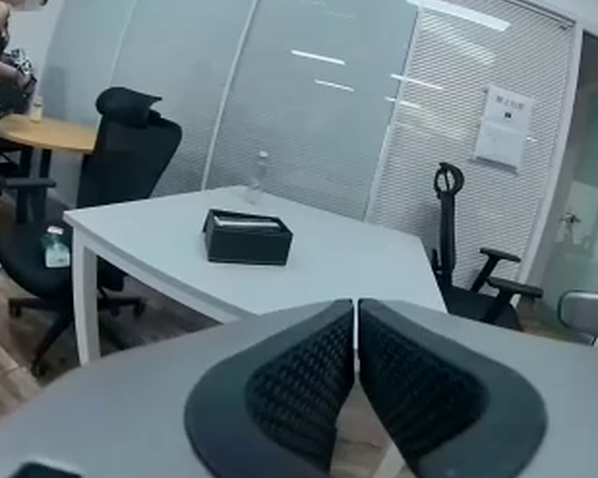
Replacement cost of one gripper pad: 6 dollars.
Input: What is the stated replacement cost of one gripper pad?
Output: 6 dollars
Input: Estimate how far from the lens the surface at x=119, y=93 is. (Unit: metres) No need to be exact. Just the number.
Output: 1.1
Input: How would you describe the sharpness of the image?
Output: The image is somewhat soft, and fine details such as small text are not clearly legible.
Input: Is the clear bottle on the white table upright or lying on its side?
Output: It is upright.
Input: Work out how far the point at x=504, y=128 is from the camera's viewpoint. (Unit: metres) No need to be exact. Just the number.
Output: 1.4
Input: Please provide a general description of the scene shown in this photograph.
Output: The photograph shows an office space with pale tables, black office chairs and glass partitions, some of which have blinds. A dark box and a clear bottle stand on a white table, and two dark gripper fingers occupy the foreground. Part of a person is visible near a wooden table at the upper left.
